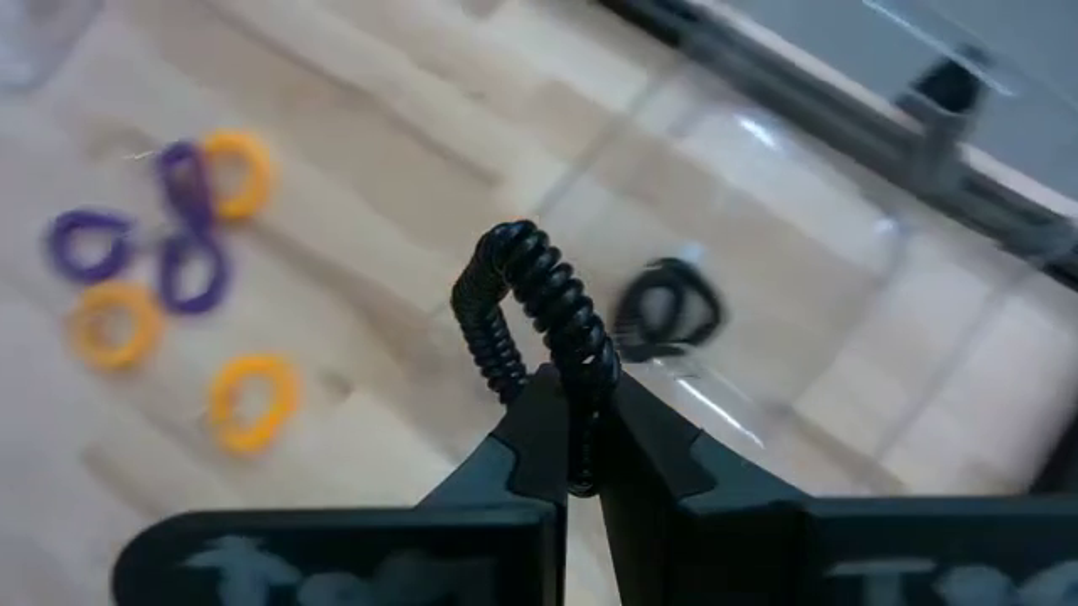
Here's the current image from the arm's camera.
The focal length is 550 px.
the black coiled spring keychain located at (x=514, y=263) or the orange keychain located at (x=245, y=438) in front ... black coiled spring keychain
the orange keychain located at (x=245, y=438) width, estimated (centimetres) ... 5.2
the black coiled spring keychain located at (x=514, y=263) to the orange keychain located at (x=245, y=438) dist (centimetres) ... 28.7
